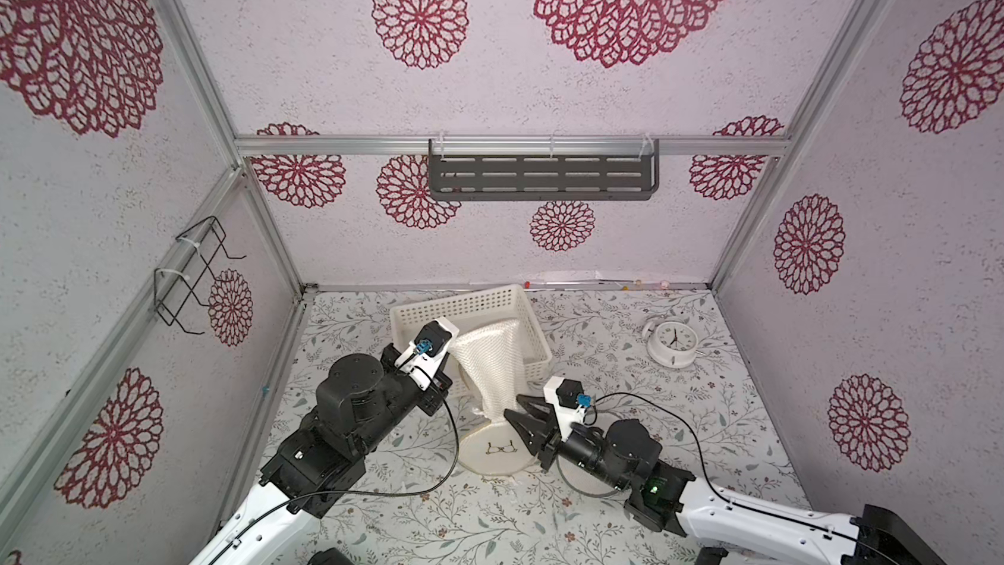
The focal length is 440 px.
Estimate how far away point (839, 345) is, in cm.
85.0
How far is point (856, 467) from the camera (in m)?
0.812
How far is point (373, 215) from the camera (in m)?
1.102
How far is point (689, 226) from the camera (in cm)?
114.8
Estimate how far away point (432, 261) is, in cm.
121.4
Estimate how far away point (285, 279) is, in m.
1.223
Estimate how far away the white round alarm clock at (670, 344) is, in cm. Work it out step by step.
Real span ≈ 12.1 cm
Edges: (670, 320), (670, 368)
Span in pixels = 368 - 320 = 48 px
Distance = focal length * real span / span in pixels = 440 * 12.1 / 48 = 110.9 cm
